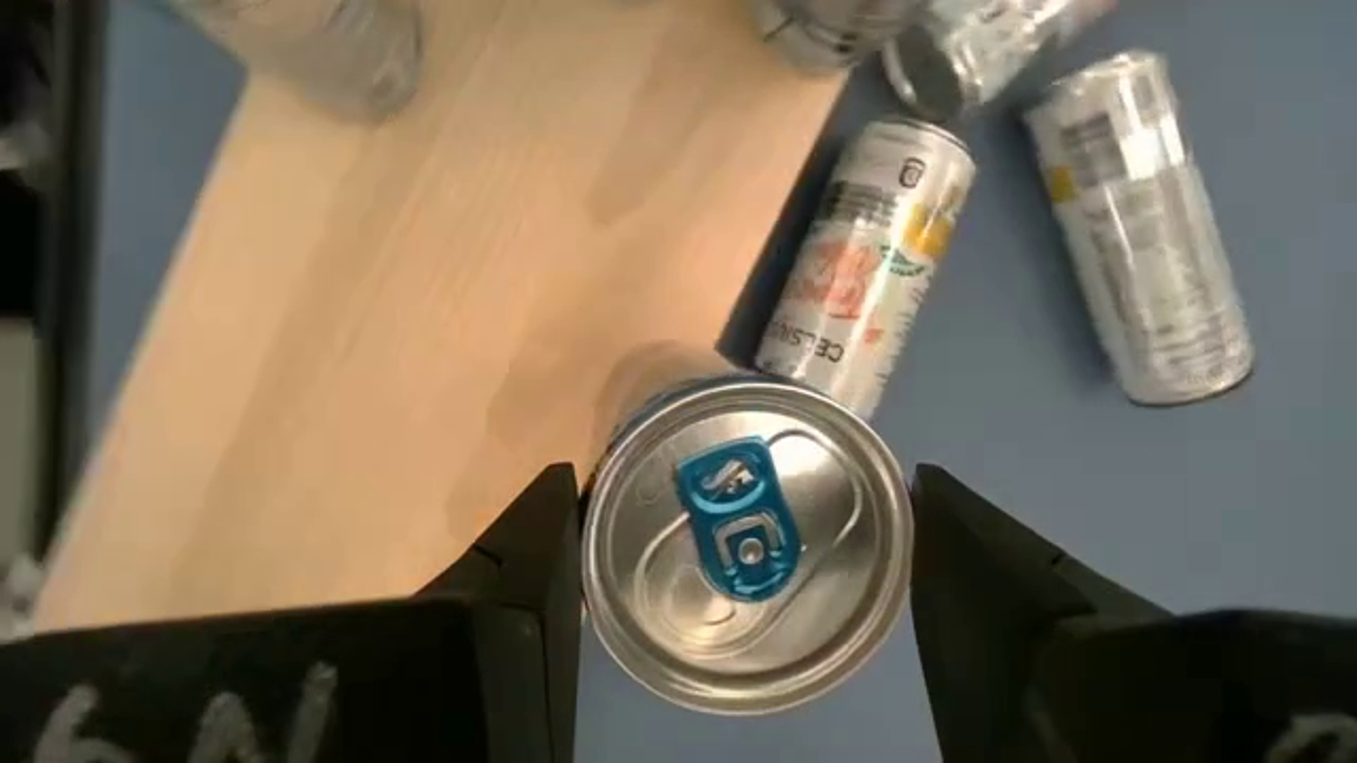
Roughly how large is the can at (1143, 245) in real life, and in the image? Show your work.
Real size ≈ 15.4 cm
Opposite edges: (1088, 69), (1192, 398)
Size in the image = sqrt((1192 - 1088)^2 + (398 - 69)^2) = 345 px
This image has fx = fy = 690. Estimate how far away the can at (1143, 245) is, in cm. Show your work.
Depth = focal length * real size / size in the image = 690 * 15.4 / 345 = 30.8 cm
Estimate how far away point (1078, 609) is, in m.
0.06
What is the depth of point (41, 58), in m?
0.26
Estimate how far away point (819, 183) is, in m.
0.32
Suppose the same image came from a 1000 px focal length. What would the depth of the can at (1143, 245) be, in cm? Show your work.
Depth = focal length * real size / size in the image = 1000 * 15.4 / 345 = 44.6 cm
